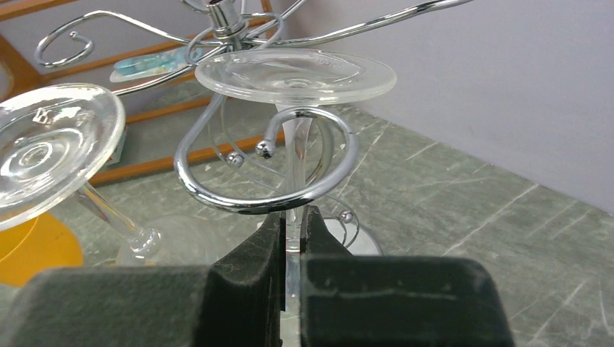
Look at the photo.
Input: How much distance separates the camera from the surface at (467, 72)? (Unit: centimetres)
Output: 40.3 cm
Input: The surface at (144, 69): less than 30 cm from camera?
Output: no
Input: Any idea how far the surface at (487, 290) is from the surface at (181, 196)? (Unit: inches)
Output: 22.4 in
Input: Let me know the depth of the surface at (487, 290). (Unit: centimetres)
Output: 3.2 cm
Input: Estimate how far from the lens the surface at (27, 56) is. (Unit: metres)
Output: 0.586 m
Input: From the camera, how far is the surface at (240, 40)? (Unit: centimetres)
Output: 16.8 cm
